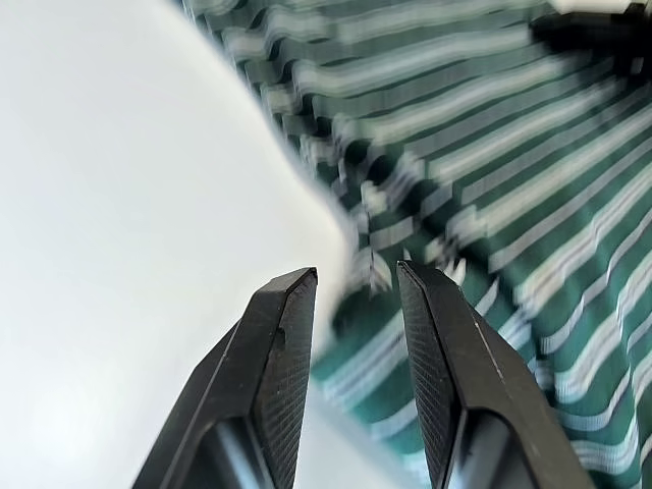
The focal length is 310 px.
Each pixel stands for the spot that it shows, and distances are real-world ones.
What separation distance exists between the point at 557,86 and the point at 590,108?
1.30 inches

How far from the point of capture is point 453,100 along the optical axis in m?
0.204

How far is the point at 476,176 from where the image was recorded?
18.5 centimetres

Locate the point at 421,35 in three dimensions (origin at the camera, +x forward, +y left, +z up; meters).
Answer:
(0.212, -0.059, 0.156)

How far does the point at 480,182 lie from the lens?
18.4cm

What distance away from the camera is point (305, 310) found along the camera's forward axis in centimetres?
8.7

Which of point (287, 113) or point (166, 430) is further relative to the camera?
point (287, 113)

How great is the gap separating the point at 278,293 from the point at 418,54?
0.686ft

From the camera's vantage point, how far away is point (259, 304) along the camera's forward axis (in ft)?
0.234

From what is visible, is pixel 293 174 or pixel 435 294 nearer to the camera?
pixel 435 294

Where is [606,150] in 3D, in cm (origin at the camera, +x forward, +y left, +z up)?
(23.1, -20.4, 8.4)

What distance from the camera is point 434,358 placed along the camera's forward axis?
0.064 metres

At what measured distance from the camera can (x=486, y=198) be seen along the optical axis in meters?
0.179

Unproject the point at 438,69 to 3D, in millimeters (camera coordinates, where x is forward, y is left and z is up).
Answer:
(208, -69, 129)

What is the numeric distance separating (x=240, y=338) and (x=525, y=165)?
214mm

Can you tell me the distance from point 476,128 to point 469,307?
0.577ft

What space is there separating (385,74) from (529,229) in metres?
0.129

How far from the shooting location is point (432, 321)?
67 mm

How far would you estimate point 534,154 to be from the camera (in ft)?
0.682

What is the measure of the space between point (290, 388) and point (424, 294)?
0.124 ft
